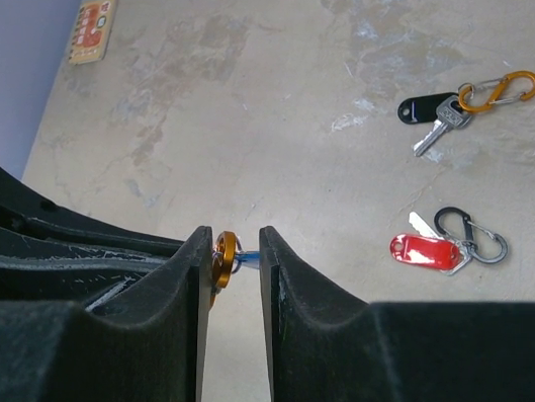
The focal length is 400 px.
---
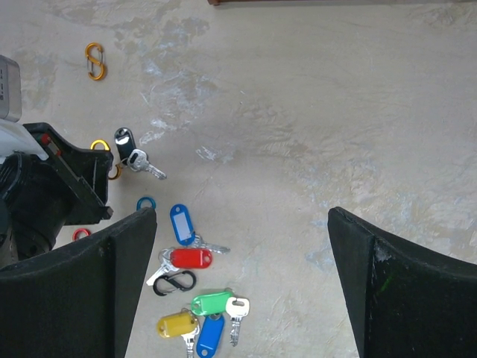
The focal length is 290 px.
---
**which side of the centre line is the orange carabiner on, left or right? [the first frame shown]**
right

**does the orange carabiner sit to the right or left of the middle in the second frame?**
left

